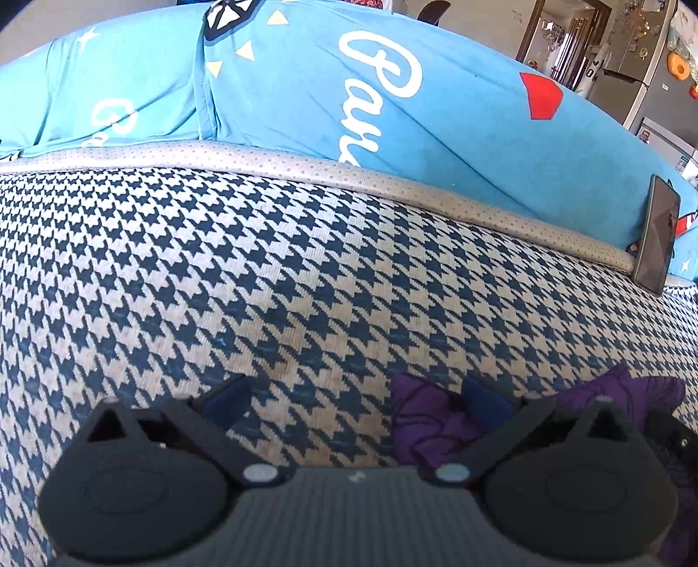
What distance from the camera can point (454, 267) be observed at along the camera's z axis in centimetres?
23.8

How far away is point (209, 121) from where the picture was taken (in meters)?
0.251

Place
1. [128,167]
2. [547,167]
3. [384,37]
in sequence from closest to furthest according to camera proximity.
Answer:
[384,37]
[128,167]
[547,167]

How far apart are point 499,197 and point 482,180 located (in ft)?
0.087

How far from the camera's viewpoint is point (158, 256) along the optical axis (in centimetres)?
19.0

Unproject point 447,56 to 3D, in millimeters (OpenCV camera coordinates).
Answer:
(84, -225, 229)

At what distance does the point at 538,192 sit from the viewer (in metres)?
0.292

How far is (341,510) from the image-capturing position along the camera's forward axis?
0.050 meters

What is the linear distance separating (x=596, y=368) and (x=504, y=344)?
0.097m

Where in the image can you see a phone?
(659, 236)

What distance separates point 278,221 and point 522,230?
9.20 inches

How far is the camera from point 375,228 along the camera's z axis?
24.6 cm

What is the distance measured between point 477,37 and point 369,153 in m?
3.718

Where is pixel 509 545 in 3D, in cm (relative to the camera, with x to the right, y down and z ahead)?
(2.6, 4.2, 3.9)

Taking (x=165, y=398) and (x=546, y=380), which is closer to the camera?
(x=165, y=398)

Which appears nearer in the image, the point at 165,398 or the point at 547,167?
the point at 165,398

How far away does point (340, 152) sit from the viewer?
27.8 centimetres

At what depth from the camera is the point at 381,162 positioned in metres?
0.283

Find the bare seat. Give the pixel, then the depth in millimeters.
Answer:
[306, 262], 211 millimeters
